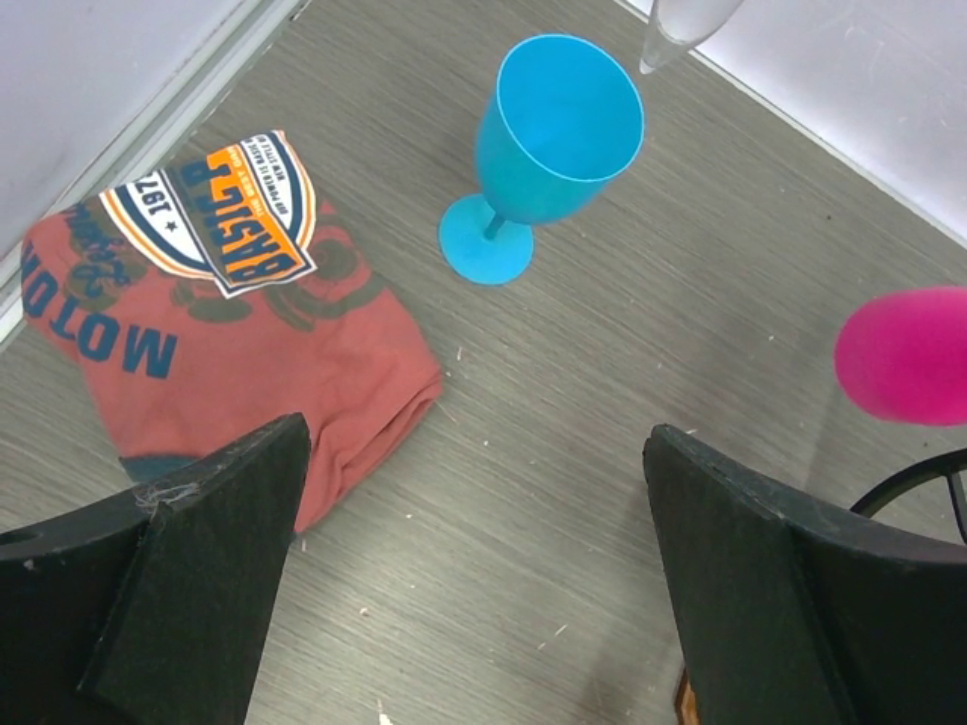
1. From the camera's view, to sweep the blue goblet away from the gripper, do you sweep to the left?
no
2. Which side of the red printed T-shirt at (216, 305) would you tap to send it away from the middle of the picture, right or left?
right
